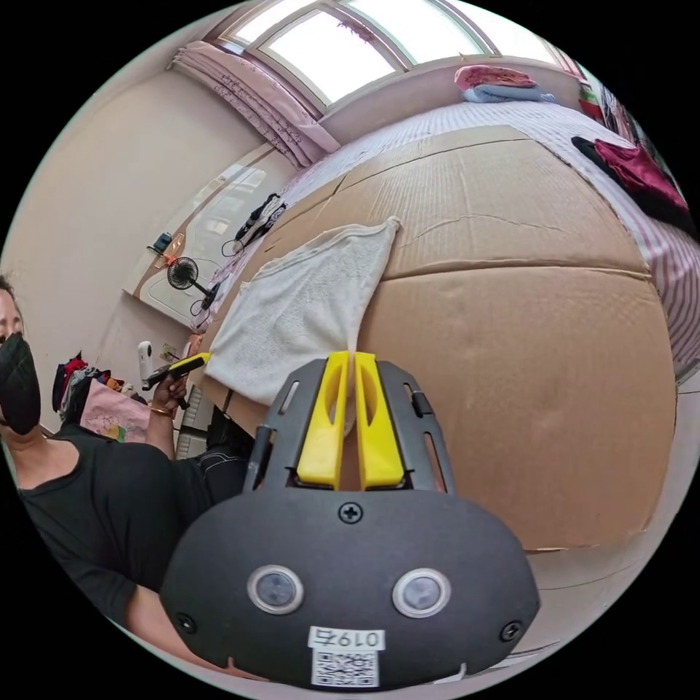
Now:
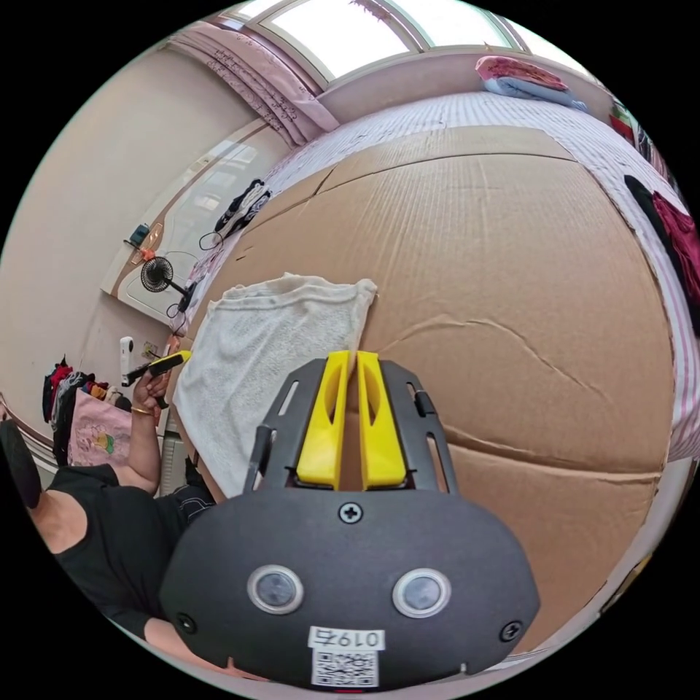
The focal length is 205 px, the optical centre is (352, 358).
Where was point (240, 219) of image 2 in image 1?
[261, 227]
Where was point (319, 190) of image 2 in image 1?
[336, 190]
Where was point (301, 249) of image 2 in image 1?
[332, 223]
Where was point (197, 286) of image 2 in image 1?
[221, 284]
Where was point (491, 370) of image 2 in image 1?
[480, 235]
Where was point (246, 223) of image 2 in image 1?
[266, 230]
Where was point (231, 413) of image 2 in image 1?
[278, 331]
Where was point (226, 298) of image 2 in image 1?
[263, 270]
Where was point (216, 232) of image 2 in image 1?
[237, 240]
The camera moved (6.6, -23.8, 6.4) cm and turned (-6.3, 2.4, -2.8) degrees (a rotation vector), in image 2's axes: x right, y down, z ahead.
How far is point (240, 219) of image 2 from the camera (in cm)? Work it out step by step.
In image 1: (261, 227)
Lens distortion: too large to triangulate
Depth ≈ 114.9 cm
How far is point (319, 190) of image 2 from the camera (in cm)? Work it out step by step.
In image 1: (336, 190)
Lens distortion: too large to triangulate
Depth ≈ 64.6 cm
